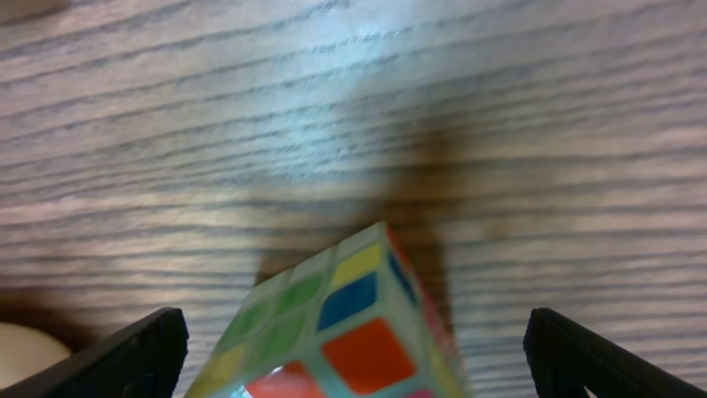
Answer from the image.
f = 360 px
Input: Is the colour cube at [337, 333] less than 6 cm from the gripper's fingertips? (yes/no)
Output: Yes.
